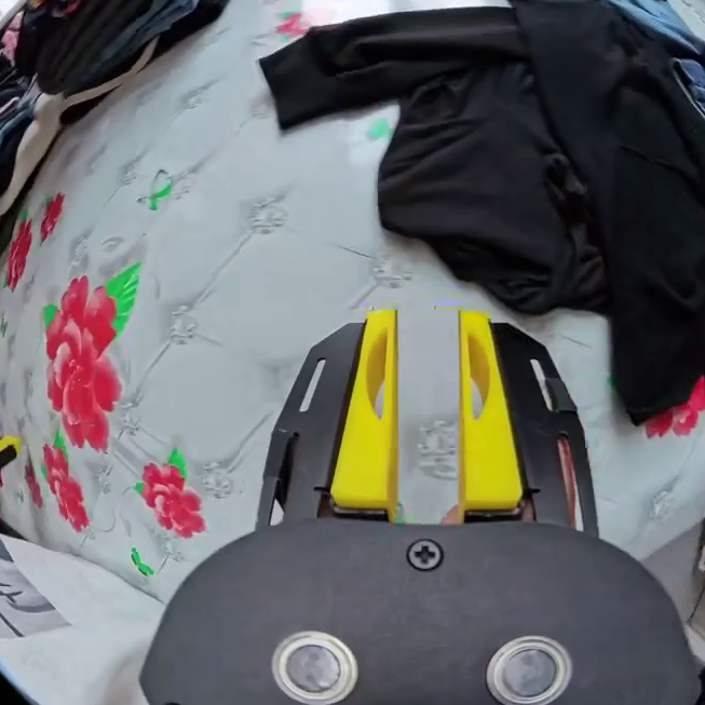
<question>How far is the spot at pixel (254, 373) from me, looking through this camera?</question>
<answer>The camera is 28.9 cm from the spot at pixel (254, 373).</answer>
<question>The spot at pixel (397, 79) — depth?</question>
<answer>Looks like 24.9 cm.</answer>
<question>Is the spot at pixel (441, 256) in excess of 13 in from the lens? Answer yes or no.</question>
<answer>no</answer>
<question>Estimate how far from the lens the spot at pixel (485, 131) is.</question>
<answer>Depth: 24.3 cm.</answer>
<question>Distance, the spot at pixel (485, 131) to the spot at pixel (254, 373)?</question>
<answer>Estimated: 34.3 cm.</answer>
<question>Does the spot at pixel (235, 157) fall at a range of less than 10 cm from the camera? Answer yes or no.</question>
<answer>no</answer>
